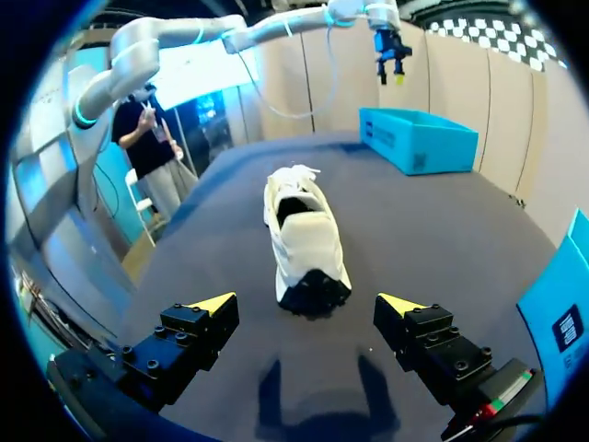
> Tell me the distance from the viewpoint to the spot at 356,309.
0.211 metres
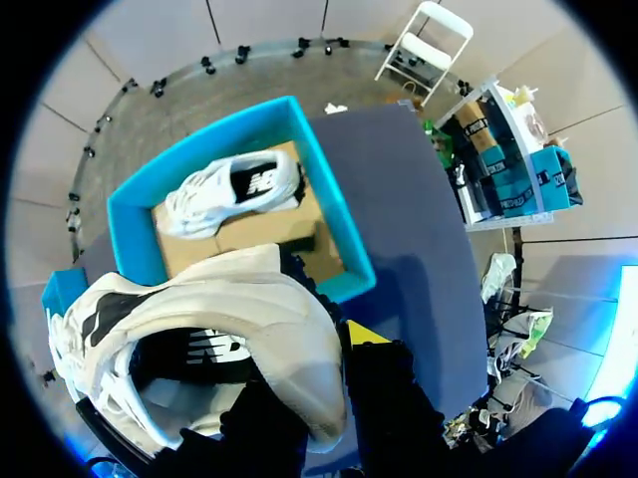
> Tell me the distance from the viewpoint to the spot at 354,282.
0.290 metres
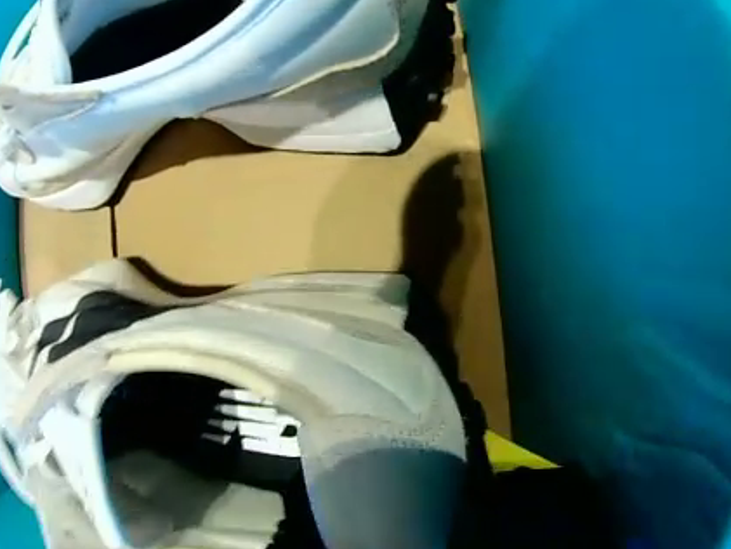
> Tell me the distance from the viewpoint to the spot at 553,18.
0.059 metres
